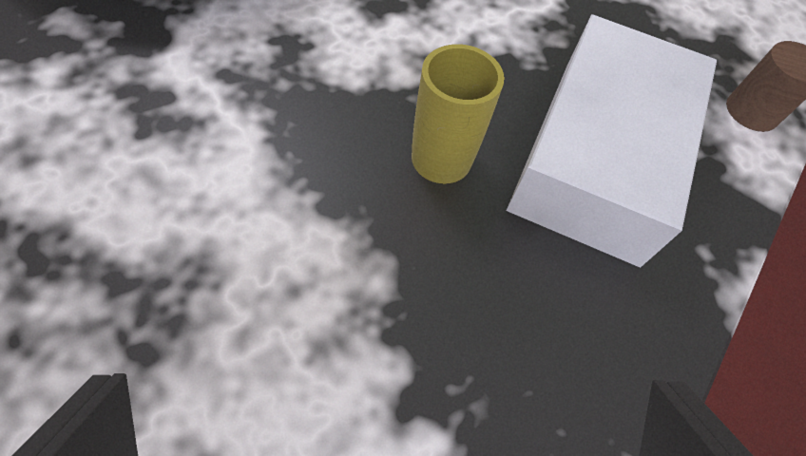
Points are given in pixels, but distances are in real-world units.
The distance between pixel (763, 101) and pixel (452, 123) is 16.7 cm.
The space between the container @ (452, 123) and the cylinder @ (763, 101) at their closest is 14.1 cm.
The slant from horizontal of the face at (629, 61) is 0°.
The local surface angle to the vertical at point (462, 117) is 0°.
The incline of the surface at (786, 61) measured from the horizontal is 0°.
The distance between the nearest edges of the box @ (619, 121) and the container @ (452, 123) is 2.1 cm.
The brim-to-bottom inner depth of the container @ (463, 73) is 4.8 cm.
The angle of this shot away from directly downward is 30°.
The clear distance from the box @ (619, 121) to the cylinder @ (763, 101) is 2.7 cm.
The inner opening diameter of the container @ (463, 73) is 2.6 cm.
